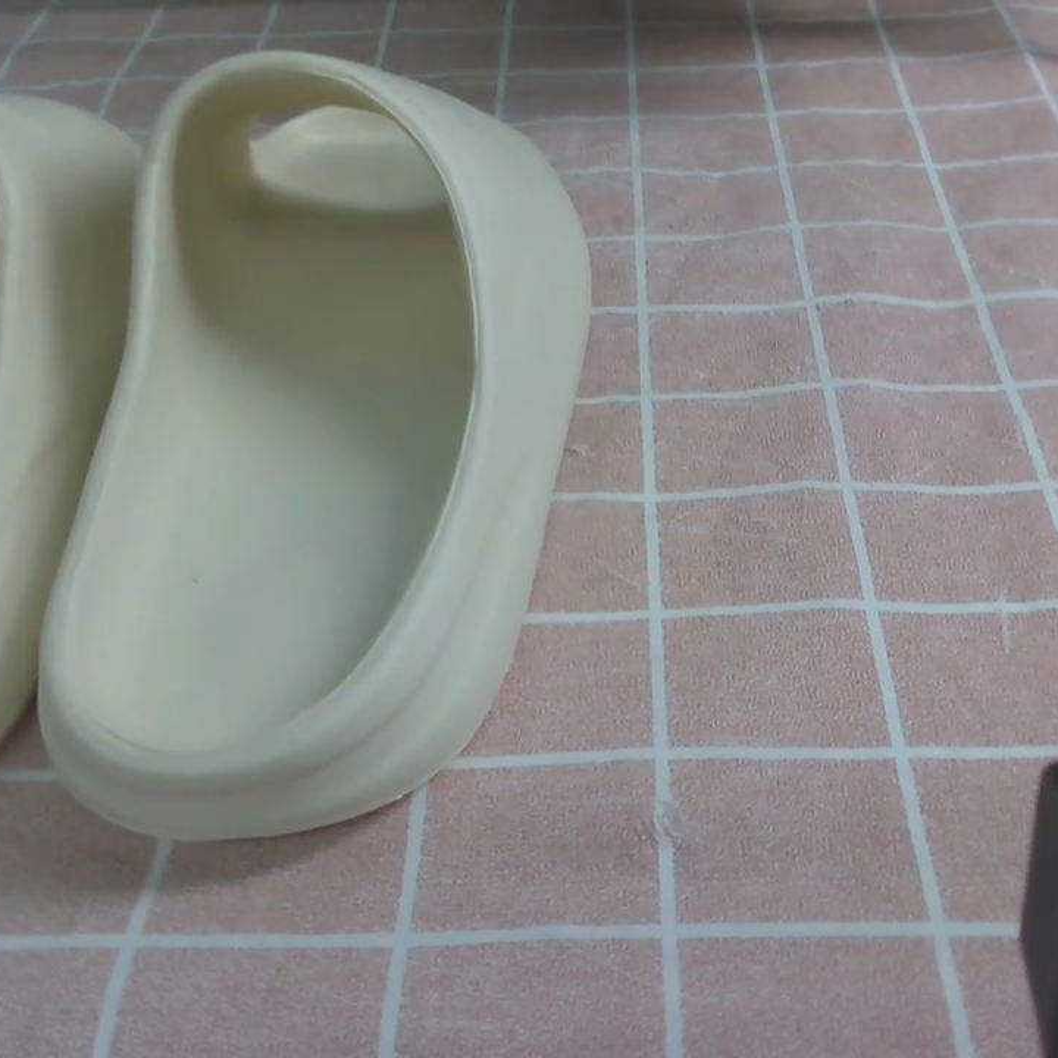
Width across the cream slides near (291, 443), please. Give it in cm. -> approximately 10.0 centimetres
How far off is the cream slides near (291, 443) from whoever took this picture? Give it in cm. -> approximately 32.1 centimetres
